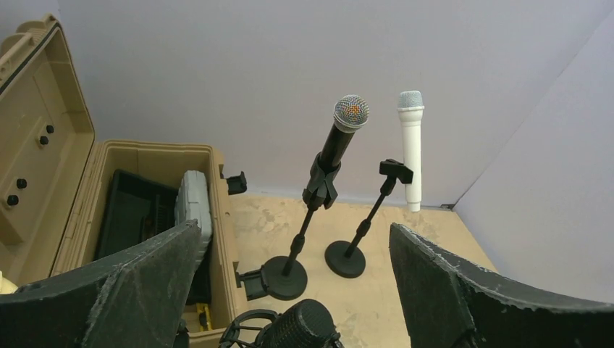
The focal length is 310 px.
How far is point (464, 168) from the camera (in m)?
1.037
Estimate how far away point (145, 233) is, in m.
0.643
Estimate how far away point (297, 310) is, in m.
0.245
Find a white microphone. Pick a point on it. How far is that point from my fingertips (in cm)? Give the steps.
Where the fingertips would meet: pixel (294, 228), depth ≈ 14.8 cm
White microphone: pixel (410, 108), depth ≈ 57.2 cm
Forward = object depth - fingertip depth = 57.2 - 14.8 = 42.4 cm
Right of the fingertips ≈ 18.9 cm
Down from the fingertips ≈ -15.0 cm
Straight-line distance = √(forward² + right² + down²) = √(42.4² + 18.9² + (-15.0)²) = 48.8 cm
